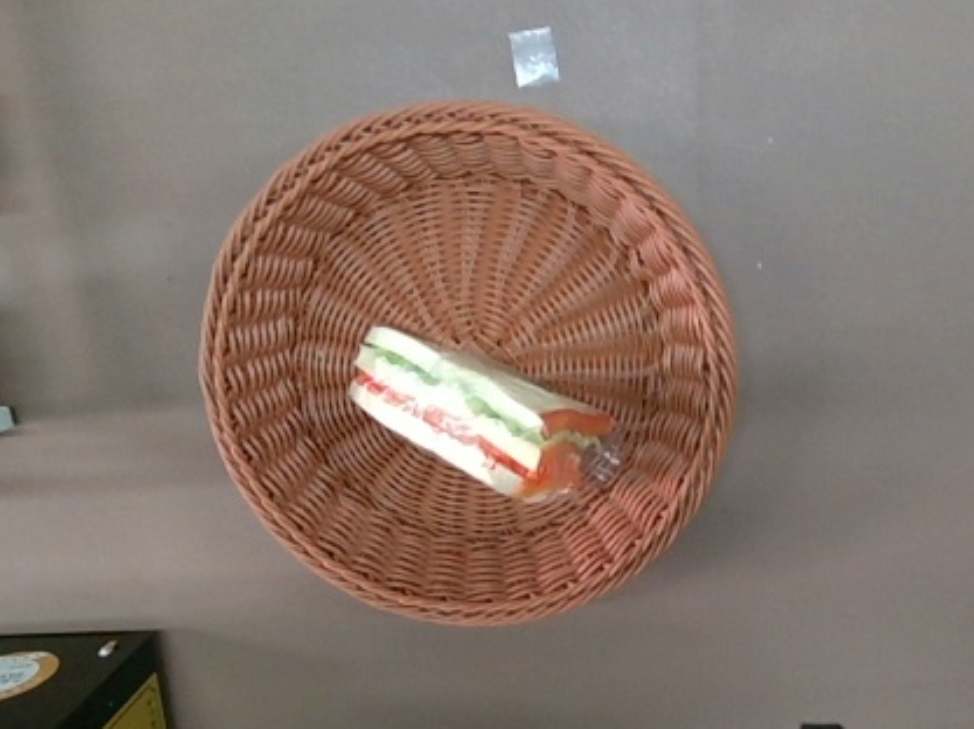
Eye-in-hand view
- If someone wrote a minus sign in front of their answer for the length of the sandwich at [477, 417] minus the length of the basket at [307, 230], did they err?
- No.
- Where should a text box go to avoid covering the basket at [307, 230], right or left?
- Right.
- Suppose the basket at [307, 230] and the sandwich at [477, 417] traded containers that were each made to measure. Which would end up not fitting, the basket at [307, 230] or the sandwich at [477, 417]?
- The basket.
